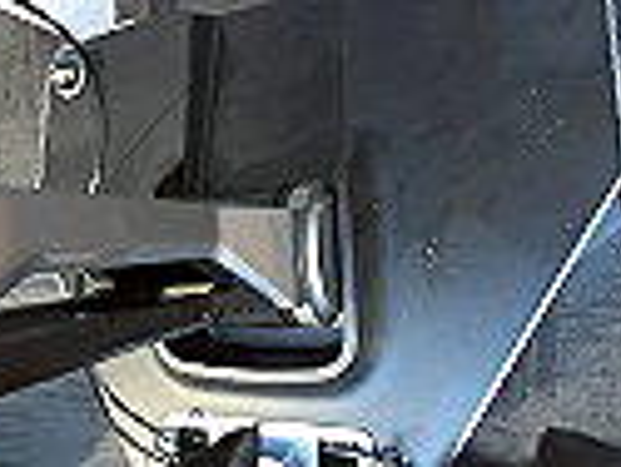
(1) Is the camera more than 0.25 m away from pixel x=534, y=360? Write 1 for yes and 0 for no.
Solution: 1
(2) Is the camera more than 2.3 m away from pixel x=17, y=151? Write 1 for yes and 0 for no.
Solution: 0
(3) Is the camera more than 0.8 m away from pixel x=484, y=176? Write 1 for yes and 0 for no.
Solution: 0
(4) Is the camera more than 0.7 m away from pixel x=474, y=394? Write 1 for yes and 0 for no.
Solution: 0
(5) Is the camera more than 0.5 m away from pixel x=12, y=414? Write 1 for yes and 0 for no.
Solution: 1
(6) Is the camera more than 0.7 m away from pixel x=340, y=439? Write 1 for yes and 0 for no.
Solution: 0
